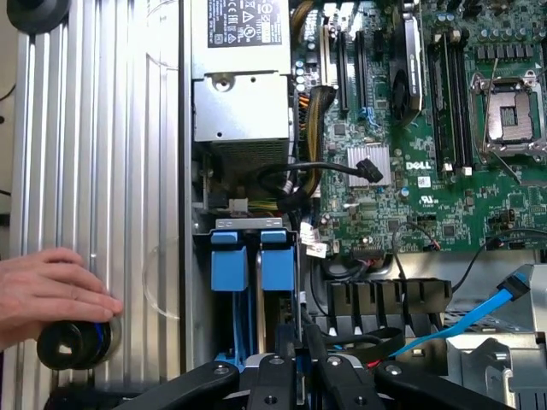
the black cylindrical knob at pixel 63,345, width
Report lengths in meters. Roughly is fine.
0.05
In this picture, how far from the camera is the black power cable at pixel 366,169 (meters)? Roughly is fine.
0.30
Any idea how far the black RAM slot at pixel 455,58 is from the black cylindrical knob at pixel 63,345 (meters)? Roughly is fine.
0.51
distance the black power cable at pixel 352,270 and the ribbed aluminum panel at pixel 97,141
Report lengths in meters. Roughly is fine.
0.34
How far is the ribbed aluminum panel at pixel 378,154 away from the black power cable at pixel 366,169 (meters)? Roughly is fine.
0.06
